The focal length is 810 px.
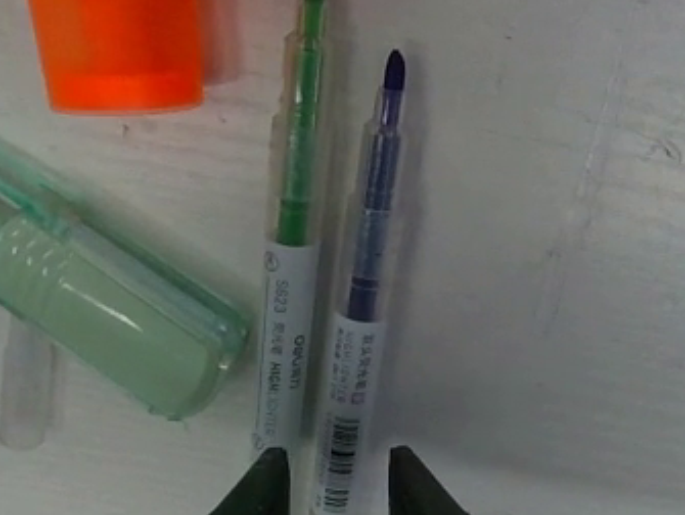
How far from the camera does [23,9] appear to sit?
14.0 cm

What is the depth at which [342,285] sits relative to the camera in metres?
0.148

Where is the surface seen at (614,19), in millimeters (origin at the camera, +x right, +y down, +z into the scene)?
(41, -35, 125)

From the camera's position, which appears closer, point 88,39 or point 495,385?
point 88,39

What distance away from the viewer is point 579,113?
0.429 ft

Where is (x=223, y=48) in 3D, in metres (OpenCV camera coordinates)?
(-0.019, -0.034, 0.137)

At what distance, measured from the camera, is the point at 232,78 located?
0.139 m

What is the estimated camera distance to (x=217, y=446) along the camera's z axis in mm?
171

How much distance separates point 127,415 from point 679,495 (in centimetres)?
11.6

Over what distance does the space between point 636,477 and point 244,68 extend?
107 millimetres

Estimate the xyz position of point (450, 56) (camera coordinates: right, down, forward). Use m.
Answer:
(0.017, -0.031, 0.131)

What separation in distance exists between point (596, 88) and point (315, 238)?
0.169ft

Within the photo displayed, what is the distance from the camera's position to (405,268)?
14.6cm

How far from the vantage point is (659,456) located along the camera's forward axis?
0.153 m

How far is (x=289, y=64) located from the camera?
0.437 feet

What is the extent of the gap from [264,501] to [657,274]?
0.077 m

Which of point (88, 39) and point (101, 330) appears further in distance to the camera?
point (101, 330)

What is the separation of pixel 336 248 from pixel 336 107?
0.98 inches

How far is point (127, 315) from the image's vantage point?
147 mm

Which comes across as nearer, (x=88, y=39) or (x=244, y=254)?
(x=88, y=39)

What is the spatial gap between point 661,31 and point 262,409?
0.097 meters
